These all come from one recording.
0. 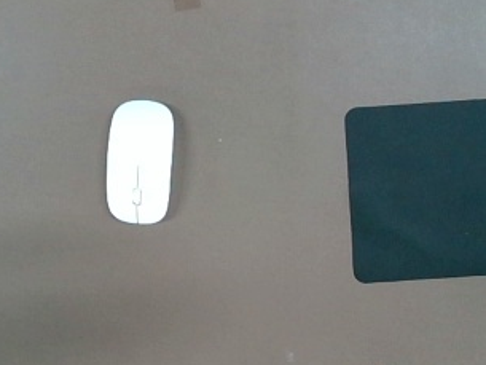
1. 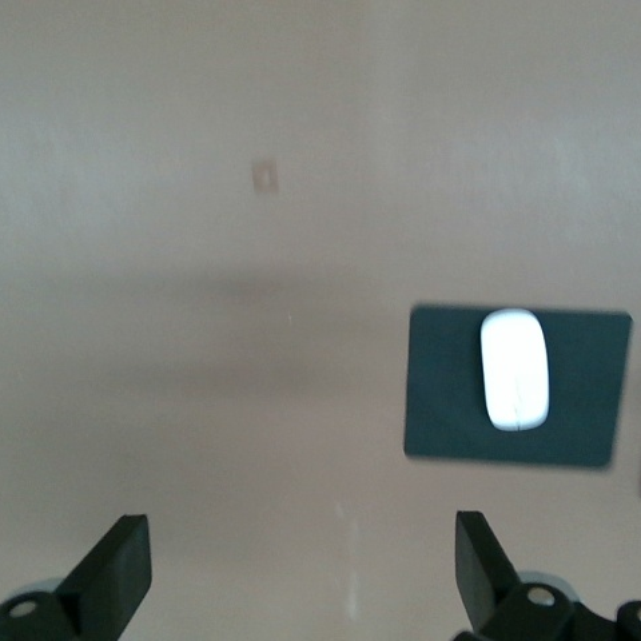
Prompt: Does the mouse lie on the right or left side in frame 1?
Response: right

